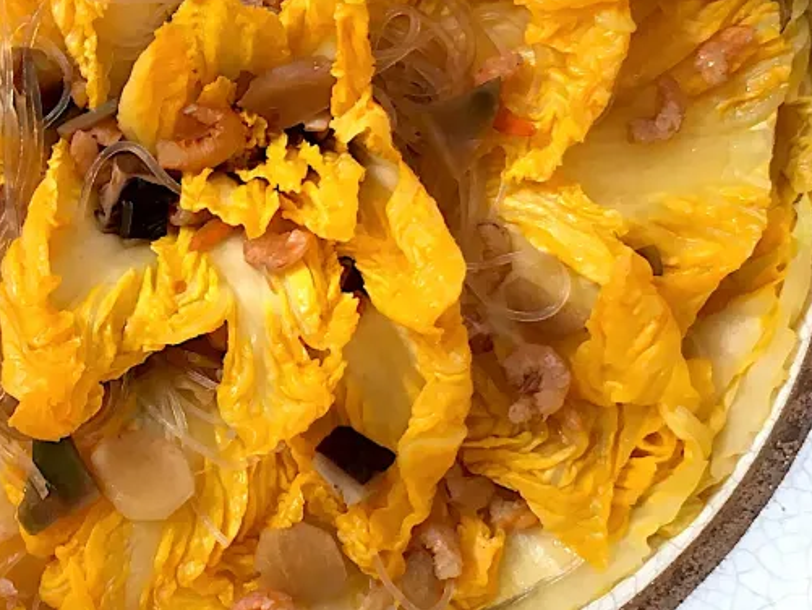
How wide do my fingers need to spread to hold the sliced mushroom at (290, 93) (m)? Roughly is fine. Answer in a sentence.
I'd say 0.01 metres.
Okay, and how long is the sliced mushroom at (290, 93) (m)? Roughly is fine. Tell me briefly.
Looks like 0.02 metres.
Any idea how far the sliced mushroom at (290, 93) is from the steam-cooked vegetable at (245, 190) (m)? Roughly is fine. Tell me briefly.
Estimated: 0.02 metres.
